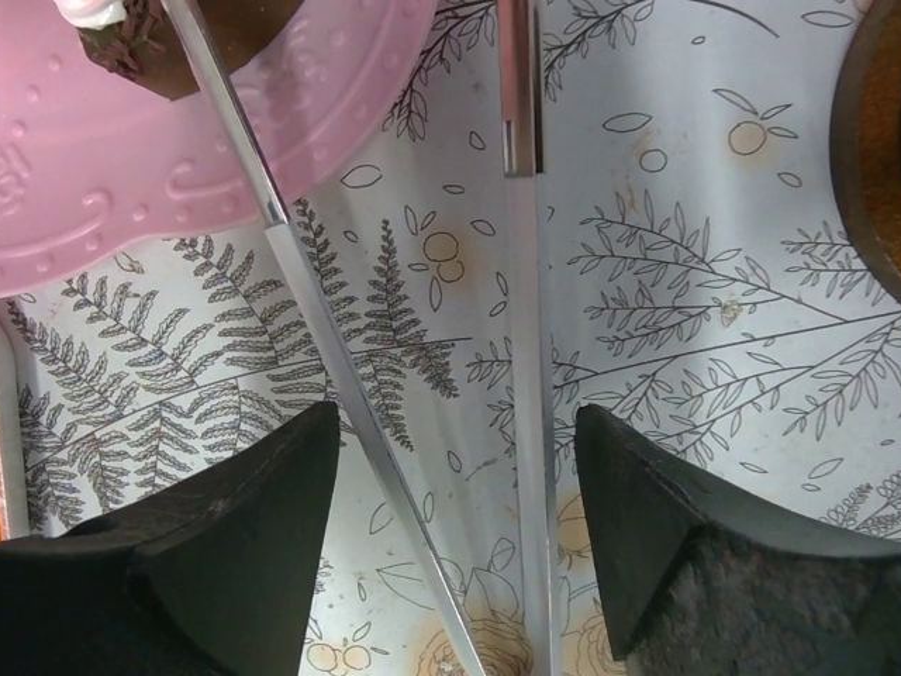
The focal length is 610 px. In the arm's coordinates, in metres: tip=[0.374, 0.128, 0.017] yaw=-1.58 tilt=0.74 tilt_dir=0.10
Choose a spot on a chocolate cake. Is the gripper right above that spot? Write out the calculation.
Chocolate cake: pixel (135, 48)
Spot straight below the gripper: (461, 406)
Gap right in the picture ≈ -0.063 m
Gap up in the picture ≈ 0.082 m
Picture right, in the arm's axes = (cos(yaw), sin(yaw)) = (cos(-1.58), sin(-1.58)) = (-0.009, -1.000)
Picture up, in the arm's axes = (-sin(yaw), cos(yaw)) = (1.000, -0.009)
Move = gap right · picture right + gap up · picture up = -0.063 · (-0.009, -1.000) + 0.082 · (1.000, -0.009) = (0.083, 0.062) m
Goal = tip + move = (0.374, 0.128) + (0.083, 0.062) = (0.457, 0.190) m
Distance to move = √(0.083² + 0.062²) = 0.104 m
Lined up (within 0.02 m)? 0.104 ≥ 0.02, so no
